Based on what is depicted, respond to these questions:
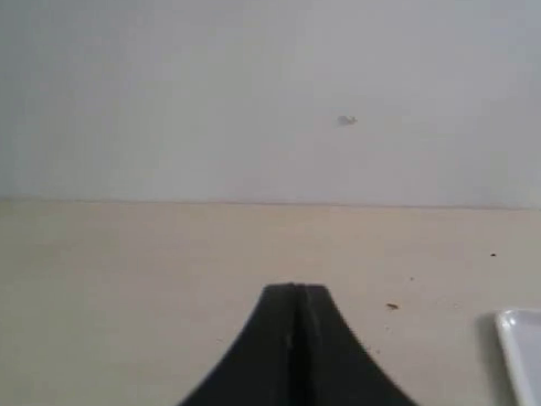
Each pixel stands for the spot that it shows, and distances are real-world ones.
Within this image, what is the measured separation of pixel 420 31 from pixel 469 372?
1.201 ft

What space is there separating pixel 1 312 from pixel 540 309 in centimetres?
53.0

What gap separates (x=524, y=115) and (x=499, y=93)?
4.9 centimetres

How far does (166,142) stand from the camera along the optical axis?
0.672 meters

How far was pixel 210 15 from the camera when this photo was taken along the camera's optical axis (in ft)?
1.940

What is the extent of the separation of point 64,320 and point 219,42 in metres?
0.329

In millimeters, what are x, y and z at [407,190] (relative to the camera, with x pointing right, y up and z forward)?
(184, 17, 720)

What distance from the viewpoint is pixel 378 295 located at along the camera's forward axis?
0.570 metres

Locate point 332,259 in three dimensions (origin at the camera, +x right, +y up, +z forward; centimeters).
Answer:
(7.1, -6.5, 62.0)

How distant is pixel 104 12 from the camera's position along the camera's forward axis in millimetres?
588

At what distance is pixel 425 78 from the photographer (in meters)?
0.637

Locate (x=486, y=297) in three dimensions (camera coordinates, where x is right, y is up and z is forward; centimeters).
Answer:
(22.8, -10.0, 57.3)

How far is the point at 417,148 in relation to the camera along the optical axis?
27.02 inches

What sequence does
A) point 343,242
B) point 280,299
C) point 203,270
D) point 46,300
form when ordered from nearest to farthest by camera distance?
1. point 280,299
2. point 46,300
3. point 203,270
4. point 343,242

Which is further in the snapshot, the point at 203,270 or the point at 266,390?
the point at 203,270

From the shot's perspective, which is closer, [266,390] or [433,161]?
[266,390]

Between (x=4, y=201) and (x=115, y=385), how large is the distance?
1.152ft

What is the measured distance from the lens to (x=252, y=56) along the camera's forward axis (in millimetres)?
617

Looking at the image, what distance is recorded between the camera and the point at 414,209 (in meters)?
0.728

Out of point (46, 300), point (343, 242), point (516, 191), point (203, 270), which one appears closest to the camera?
point (46, 300)

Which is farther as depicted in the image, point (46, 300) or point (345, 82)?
point (345, 82)

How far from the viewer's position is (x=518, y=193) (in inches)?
28.65

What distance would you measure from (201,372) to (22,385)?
141 millimetres
